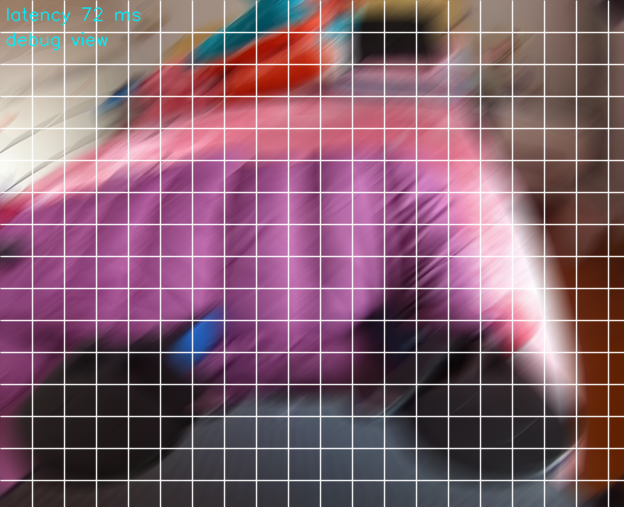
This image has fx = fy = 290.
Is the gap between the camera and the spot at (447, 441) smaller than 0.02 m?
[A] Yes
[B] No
[B]
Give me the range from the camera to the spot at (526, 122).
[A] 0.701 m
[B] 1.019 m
[A]
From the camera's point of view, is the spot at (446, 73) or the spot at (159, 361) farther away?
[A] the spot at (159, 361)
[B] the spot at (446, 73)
[B]
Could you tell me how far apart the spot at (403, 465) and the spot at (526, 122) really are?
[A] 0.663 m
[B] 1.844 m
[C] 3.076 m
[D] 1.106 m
[D]
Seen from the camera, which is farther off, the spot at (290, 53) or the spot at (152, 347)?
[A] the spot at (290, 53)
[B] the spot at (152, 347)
[A]
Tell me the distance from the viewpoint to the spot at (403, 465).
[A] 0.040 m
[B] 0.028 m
[A]
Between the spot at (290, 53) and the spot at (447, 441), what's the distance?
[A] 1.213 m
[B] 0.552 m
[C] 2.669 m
[A]
